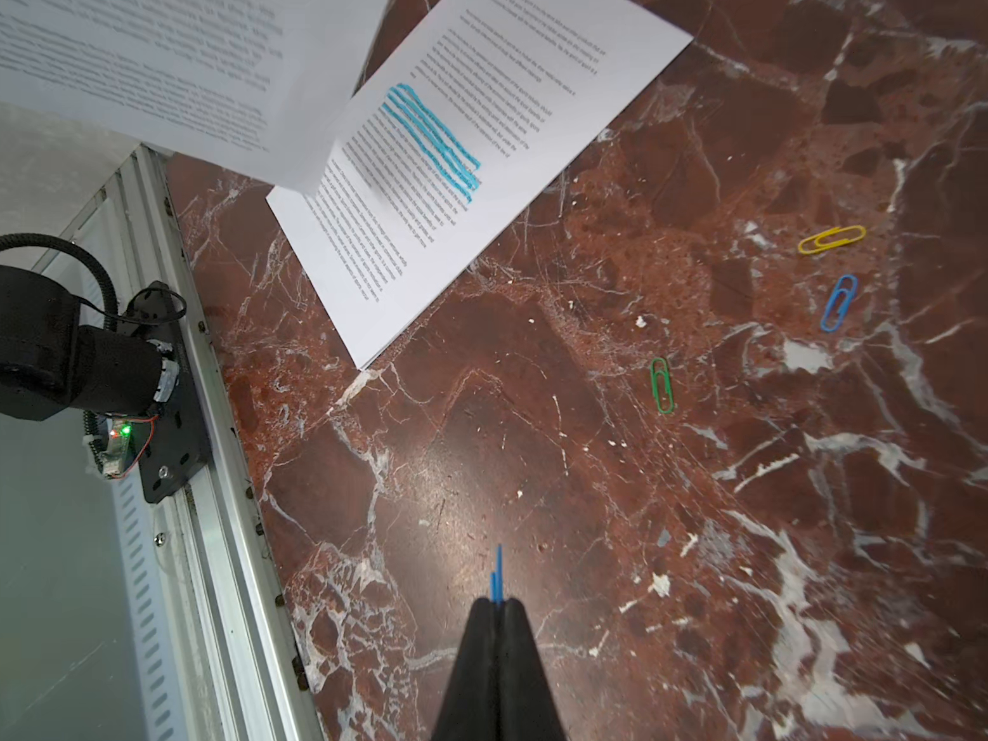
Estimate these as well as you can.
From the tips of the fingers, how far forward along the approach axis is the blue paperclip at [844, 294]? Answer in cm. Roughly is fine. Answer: Something like 14 cm.
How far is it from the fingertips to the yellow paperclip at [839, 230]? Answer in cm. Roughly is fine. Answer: It's 24 cm.
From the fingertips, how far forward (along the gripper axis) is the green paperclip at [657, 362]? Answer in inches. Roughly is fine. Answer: Approximately 6 in.
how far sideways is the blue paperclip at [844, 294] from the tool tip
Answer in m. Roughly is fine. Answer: 0.17 m to the right, approximately.
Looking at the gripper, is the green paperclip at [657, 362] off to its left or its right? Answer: Looks like right.
